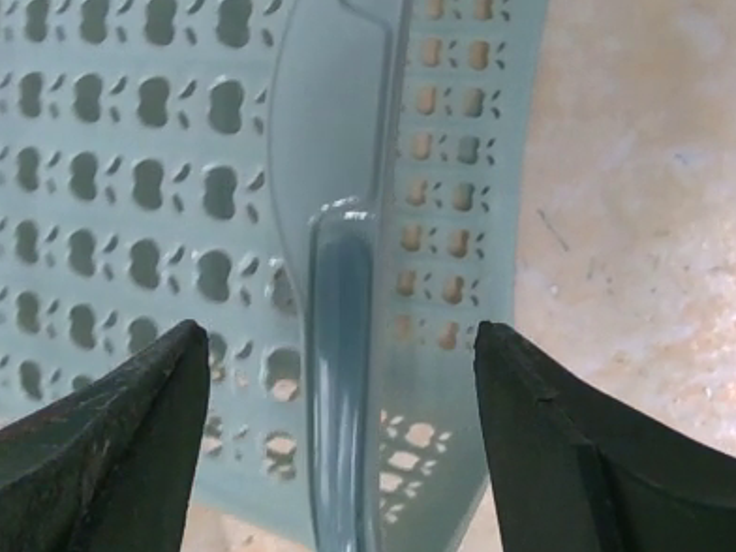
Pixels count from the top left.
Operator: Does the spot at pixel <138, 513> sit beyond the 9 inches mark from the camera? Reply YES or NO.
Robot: NO
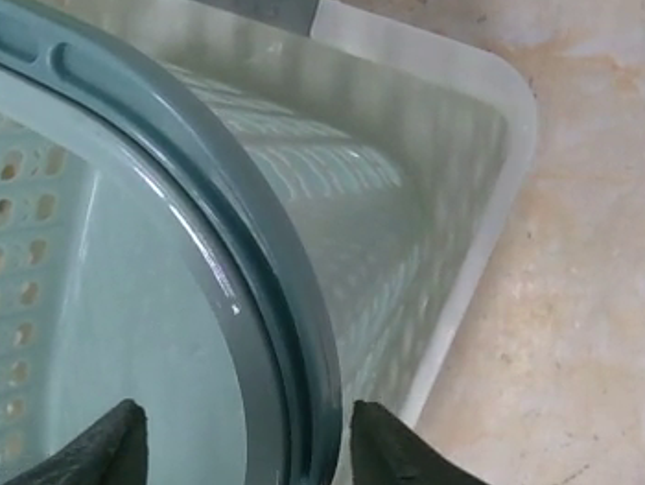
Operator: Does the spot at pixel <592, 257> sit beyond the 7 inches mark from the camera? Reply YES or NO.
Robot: YES
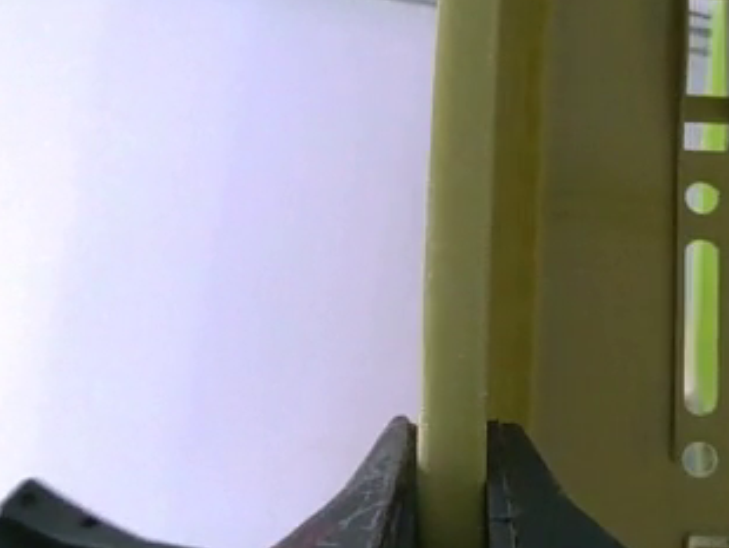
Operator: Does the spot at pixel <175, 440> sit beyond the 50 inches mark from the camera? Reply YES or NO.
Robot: NO
